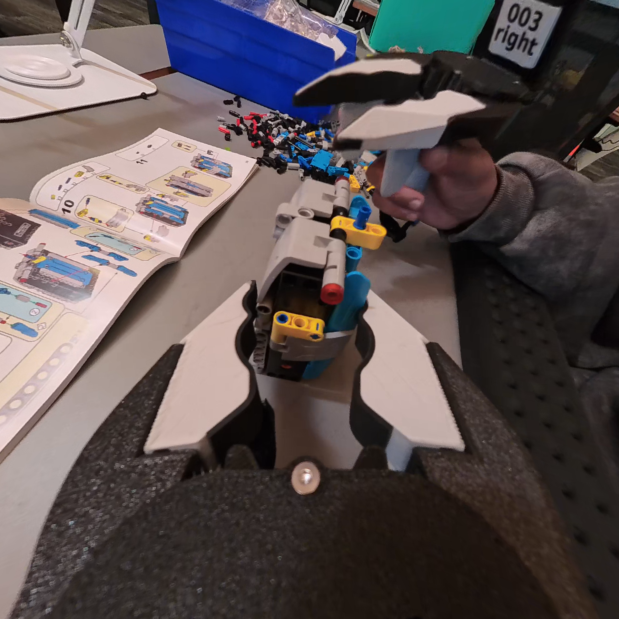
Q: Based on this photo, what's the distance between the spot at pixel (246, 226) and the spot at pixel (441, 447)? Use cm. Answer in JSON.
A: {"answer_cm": 25.2}
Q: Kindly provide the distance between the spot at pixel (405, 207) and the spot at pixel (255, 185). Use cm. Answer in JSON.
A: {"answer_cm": 17.7}
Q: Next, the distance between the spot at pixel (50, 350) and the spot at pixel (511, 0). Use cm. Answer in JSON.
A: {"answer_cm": 35.7}
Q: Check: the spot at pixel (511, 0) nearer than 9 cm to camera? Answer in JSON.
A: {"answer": false}
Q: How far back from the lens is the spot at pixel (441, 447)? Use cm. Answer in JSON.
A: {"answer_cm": 6.1}
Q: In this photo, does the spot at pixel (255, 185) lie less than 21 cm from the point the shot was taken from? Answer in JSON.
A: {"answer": false}
